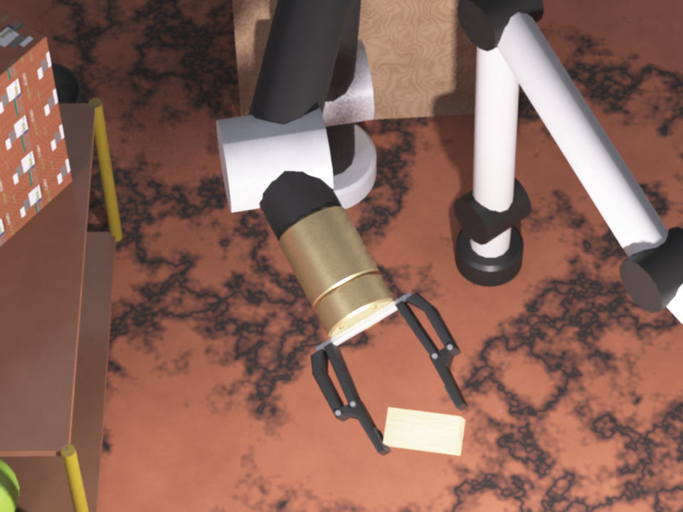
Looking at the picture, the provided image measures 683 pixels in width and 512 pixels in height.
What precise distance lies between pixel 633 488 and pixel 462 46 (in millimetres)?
508

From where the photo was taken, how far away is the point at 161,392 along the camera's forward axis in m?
2.192

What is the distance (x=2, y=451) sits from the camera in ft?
6.234

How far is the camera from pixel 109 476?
2.136 meters

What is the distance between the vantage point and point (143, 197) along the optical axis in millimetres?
2337

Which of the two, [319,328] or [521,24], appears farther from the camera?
[319,328]

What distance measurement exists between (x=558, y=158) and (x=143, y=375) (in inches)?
20.24

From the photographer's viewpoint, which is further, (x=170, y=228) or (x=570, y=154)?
(x=170, y=228)

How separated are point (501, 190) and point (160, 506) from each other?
1.494ft

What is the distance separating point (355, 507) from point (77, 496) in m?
0.298

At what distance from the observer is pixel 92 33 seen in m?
2.475

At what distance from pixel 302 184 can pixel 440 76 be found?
48.3 centimetres

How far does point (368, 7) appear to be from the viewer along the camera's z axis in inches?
88.60

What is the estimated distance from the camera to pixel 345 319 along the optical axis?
73.53 inches

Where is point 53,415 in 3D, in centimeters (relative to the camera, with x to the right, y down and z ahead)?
(-25.3, 14.0, 192.0)

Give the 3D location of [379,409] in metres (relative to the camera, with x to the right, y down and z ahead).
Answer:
(0.038, 0.153, 2.178)

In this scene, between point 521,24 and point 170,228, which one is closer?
point 521,24

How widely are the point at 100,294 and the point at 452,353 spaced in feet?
1.699

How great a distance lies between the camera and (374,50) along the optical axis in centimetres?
230.5

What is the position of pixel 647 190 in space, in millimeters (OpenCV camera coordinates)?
(327, -70, 2336)

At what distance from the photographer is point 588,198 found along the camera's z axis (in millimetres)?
2330
